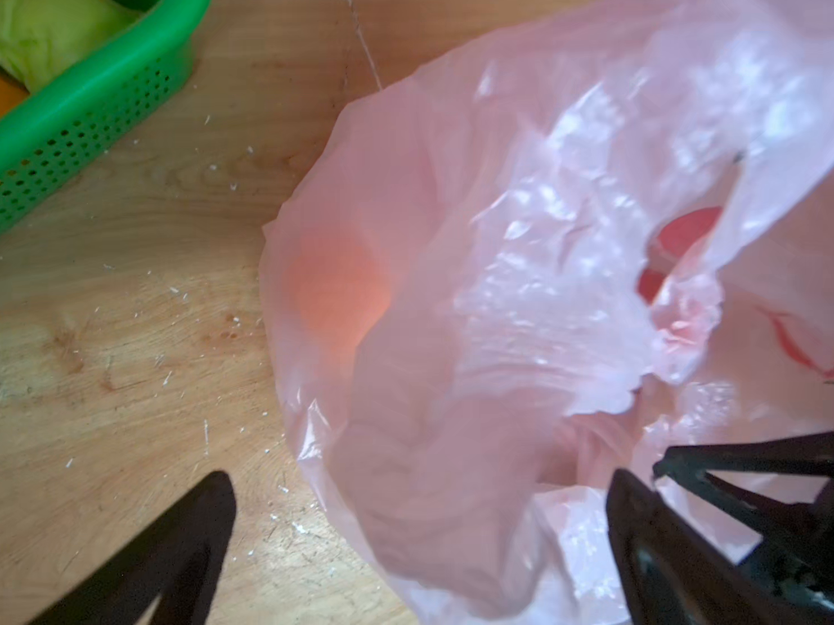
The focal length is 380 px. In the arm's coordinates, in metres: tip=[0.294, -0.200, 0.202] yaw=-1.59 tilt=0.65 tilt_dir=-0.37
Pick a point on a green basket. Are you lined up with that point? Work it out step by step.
Green basket: pixel (5, 159)
Where the gripper would land if lowered vertically: (346, 389)
Gap right in the image ~ -0.147 m
Gap up in the image ~ 0.101 m
Image right, in the arm's axes = (cos(yaw), sin(yaw)) = (cos(-1.59), sin(-1.59)) = (-0.019, -1.000)
Image up, in the arm's axes = (-sin(yaw), cos(yaw)) = (1.000, -0.019)
Move = gap right * image right + gap up * image up = -0.147 * (-0.019, -1.000) + 0.101 * (1.000, -0.019) = (0.104, 0.145) m
Target = tip + move = (0.294, -0.200) + (0.104, 0.145) = (0.398, -0.055) m
Length of the move = sqrt(0.104**2 + 0.145**2) = 0.178 m
Lined up (within 0.02 m)? 0.178 >= 0.02, so no
